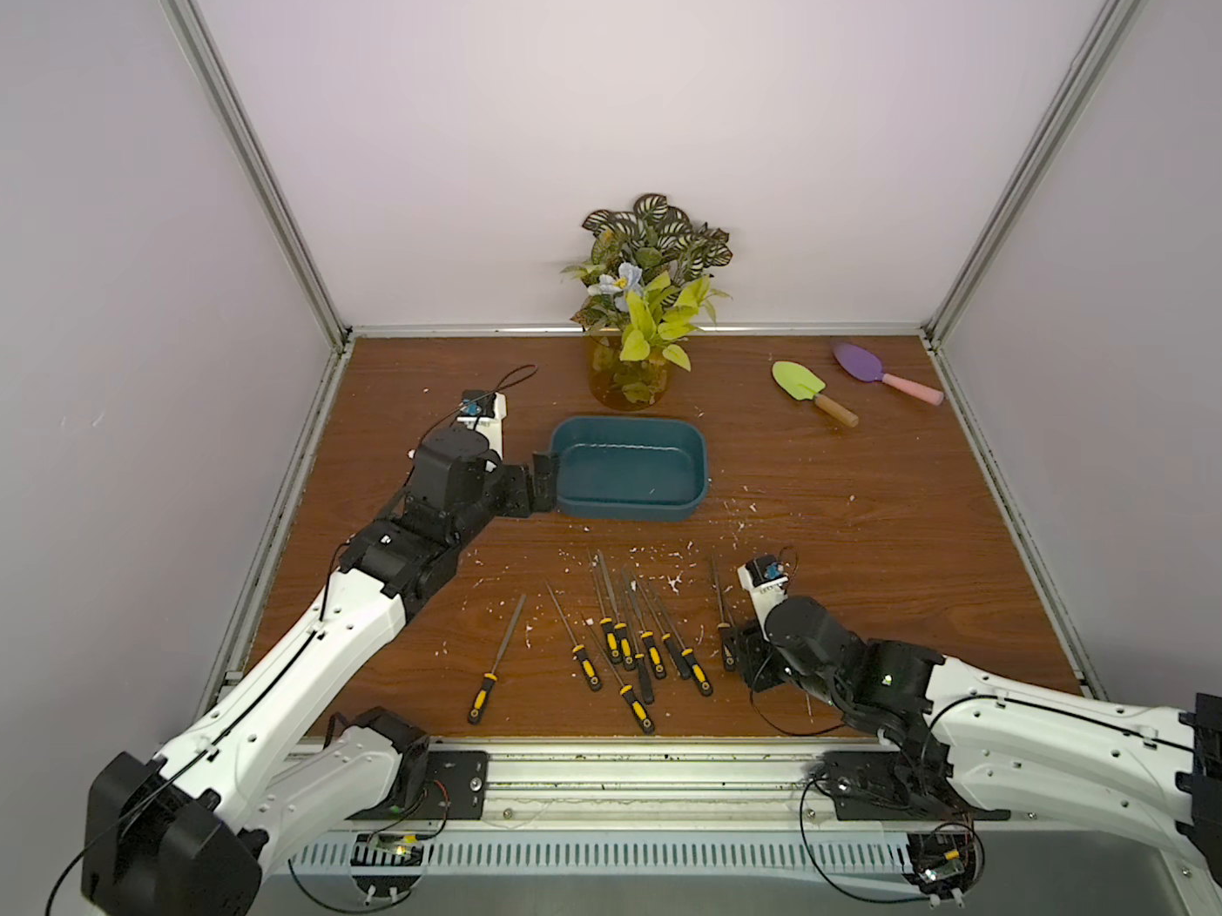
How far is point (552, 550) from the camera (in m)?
0.95
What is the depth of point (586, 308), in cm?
102.4
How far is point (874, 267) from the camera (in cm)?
114.7
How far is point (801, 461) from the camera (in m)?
1.05
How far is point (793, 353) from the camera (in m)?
1.21
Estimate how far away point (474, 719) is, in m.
0.80
